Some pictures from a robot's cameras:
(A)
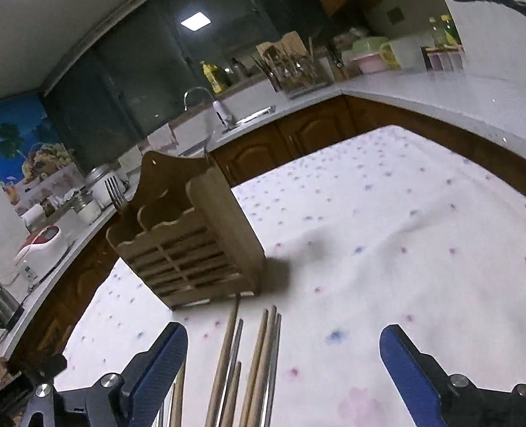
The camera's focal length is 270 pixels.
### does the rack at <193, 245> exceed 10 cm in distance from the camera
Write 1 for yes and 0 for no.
1

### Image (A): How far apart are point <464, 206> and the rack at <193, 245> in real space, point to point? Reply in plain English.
Between point <464, 206> and the rack at <193, 245>, the distance is 29 cm.

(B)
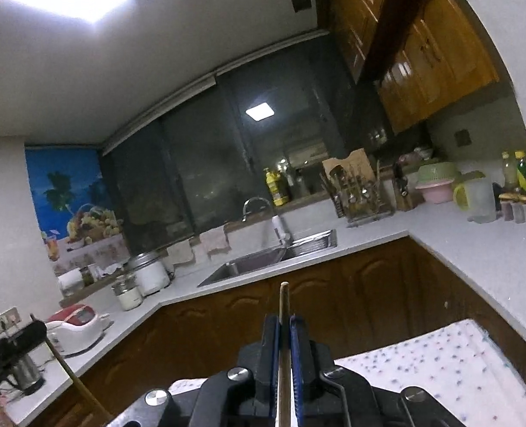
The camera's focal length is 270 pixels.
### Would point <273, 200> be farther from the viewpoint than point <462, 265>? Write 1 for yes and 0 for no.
1

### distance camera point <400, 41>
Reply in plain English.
In this image, the depth of point <400, 41> is roughly 90 cm.

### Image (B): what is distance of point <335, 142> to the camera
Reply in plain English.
Seen from the camera, point <335, 142> lies at a depth of 178 cm.

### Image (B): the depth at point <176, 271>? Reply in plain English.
Measured from the camera, point <176, 271> is 203 cm away.

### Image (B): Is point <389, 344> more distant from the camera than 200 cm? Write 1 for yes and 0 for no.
0

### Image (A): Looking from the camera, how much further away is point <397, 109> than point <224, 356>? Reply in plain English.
Along the optical axis, point <397, 109> lies beyond point <224, 356> by 38 cm.

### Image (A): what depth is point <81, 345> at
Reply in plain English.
Point <81, 345> sits 36 cm from the camera.

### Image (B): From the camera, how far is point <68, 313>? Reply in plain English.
The depth of point <68, 313> is 98 cm.

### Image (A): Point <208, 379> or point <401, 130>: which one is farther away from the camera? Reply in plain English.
Checking point <208, 379> against point <401, 130>, the farther from the camera turns out to be point <401, 130>.

